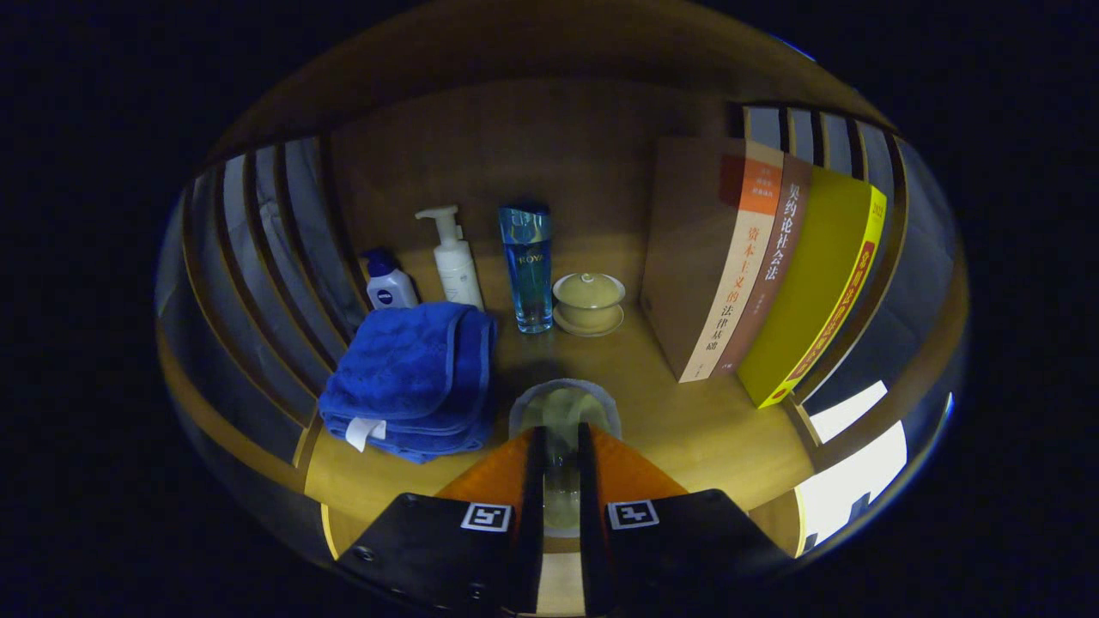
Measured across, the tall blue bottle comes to 5 cm.
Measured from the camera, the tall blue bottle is 26 cm away.
